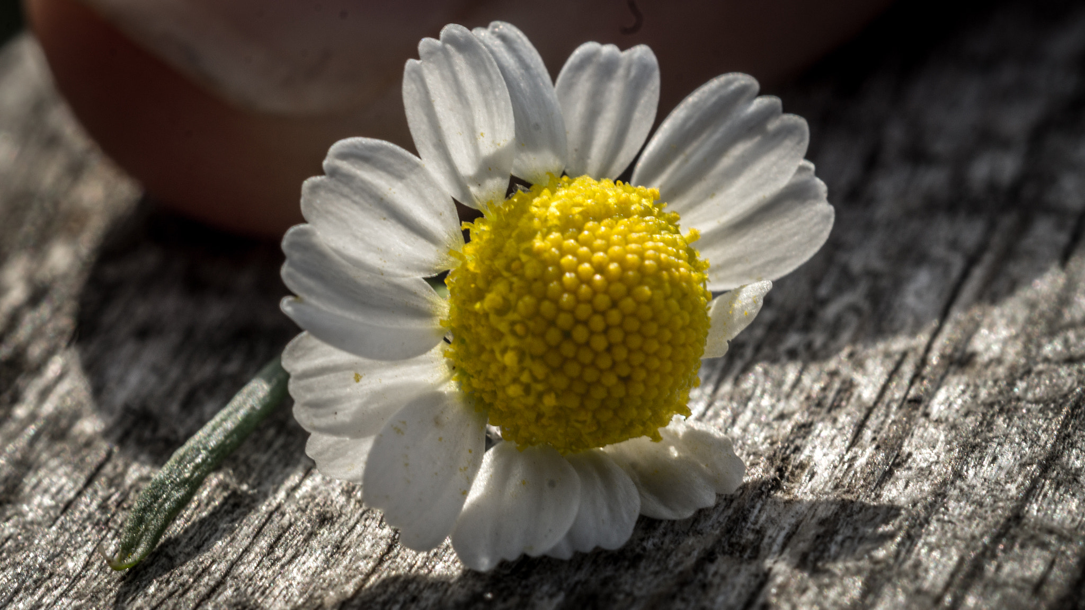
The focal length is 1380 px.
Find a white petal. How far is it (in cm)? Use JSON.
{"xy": [461, 115], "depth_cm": 4.2}
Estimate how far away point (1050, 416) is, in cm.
4.5
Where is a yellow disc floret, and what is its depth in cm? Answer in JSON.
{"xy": [577, 315], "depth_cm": 4.0}
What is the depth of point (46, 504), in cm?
4.7
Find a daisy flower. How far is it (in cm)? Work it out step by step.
Location: (538, 291)
Edges: (365, 500), (729, 74)
Size in pixels = √((729 - 365)² + (500 - 74)²) = 560 px
Actual size ≈ 1.7 cm
Depth = focal length × actual size / size in pixels = 1380 × 1.7 / 560 = 4.2 cm
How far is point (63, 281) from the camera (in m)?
0.06
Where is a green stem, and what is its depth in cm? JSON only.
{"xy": [197, 463], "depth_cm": 4.5}
